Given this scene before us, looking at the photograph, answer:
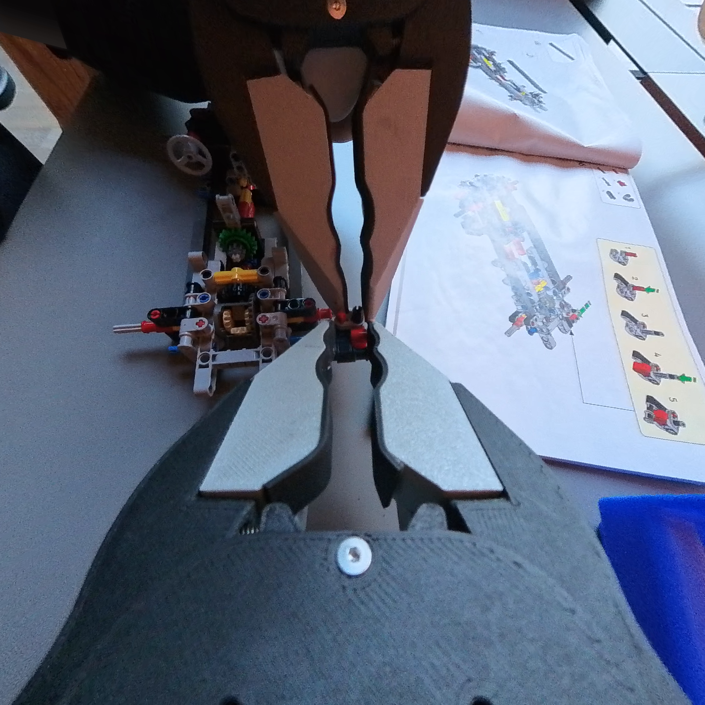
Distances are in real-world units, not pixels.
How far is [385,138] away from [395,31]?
0.031 meters

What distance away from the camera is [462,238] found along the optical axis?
0.712 feet

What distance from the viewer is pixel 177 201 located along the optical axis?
225 millimetres

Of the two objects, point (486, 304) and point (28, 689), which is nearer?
point (28, 689)

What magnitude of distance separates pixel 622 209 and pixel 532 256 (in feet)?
0.330

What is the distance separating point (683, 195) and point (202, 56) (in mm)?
365

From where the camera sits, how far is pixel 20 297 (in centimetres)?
18.4

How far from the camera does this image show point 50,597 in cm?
12.5

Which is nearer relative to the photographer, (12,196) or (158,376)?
(158,376)

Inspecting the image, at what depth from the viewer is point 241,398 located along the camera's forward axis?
8.8cm

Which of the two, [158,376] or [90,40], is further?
[90,40]

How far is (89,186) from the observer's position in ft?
0.744

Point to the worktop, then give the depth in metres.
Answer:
(68, 382), 0.164 metres

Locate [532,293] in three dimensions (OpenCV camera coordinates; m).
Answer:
(0.122, -0.040, 0.199)

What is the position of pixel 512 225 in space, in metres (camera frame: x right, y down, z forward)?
(0.121, -0.097, 0.224)

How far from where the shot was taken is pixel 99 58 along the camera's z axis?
0.229 metres

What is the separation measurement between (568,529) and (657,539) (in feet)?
0.270

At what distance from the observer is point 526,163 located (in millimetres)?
255
